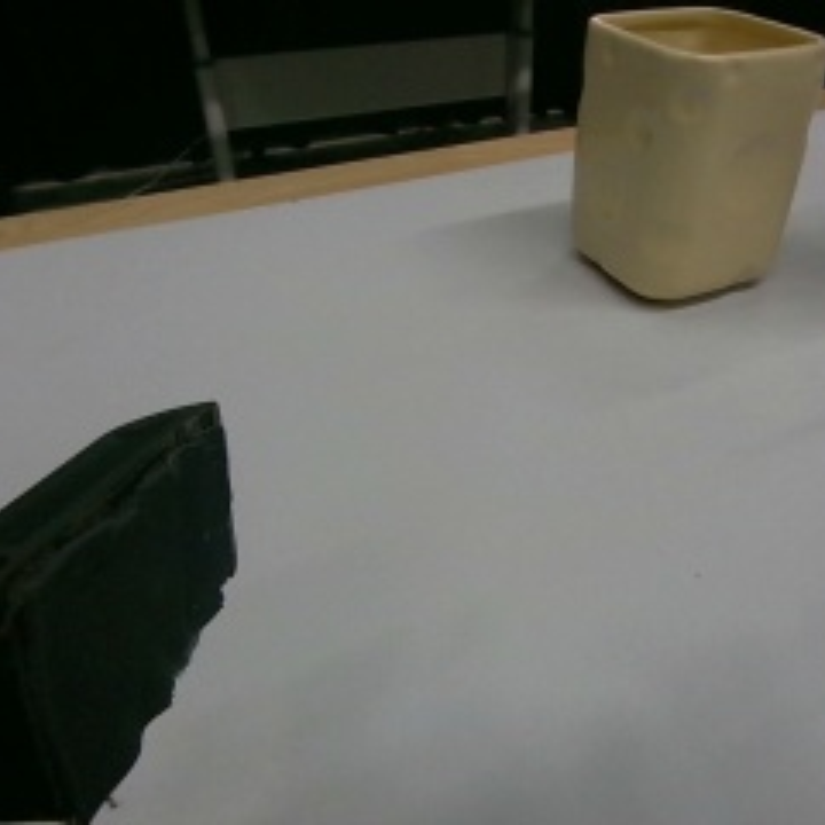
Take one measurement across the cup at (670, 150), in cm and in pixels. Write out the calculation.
Physical size ≈ 9.7 cm
Edges: (580, 138), (798, 169)
Size in the image = √((798 - 580)² + (169 - 138)²) = 220 px
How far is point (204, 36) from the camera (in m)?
1.523
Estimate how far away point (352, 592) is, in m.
0.217
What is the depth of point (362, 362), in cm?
30.9
